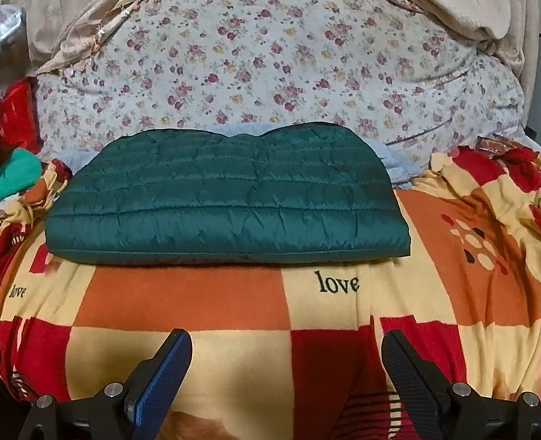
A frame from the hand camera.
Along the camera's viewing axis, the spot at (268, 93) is 575 mm out.
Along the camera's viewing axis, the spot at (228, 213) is 266 mm out.
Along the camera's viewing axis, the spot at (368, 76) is 577 mm out.
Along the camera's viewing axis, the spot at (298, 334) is 240 mm out.
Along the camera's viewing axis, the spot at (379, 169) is 335 mm out.
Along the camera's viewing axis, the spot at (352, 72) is 574 mm out.
